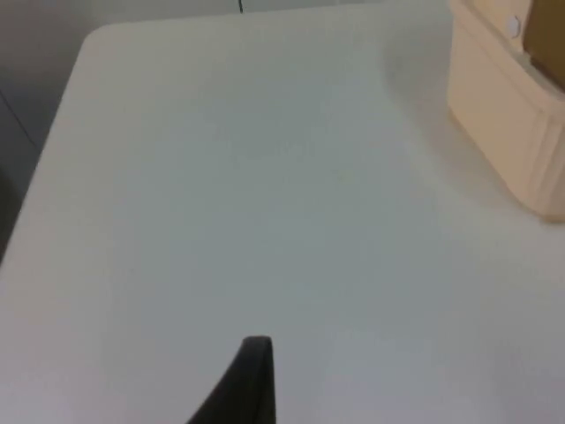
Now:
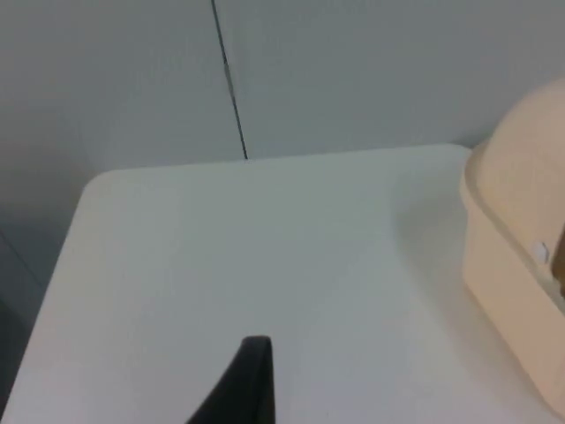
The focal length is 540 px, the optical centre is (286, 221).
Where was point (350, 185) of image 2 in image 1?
[343, 31]
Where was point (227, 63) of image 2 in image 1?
out of view
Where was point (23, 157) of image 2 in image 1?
[27, 5]
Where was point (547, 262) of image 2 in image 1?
[519, 34]
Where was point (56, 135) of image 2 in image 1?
out of view
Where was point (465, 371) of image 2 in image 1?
[442, 169]
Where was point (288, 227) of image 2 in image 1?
[283, 65]
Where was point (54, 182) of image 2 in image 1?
[57, 34]
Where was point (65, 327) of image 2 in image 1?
[73, 140]
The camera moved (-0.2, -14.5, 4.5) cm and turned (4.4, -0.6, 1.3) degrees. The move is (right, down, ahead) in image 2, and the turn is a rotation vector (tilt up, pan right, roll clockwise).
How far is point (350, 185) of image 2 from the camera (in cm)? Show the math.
In image 1: (343, 31)
Lens distortion: small
With the camera's turn undone = (343, 31) rotated by (-4.4, 0.6, -1.3) degrees = (344, 75)
Shift in y = 75 − 185 = -110 px
Pixels from centre = 75 − 221 = -146 px
Depth = (focal length × move down − pixels from centre × move ahead) / shift = (540 × (-14.5) − (-146) × 4.5) / (-110) = (-7830 − (-657)) / (-110) = -7173 / (-110) = 65.2 cm
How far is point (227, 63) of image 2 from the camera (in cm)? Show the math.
In image 1: out of view, so can't triangulate
Estimated depth ≈ 61.9 cm
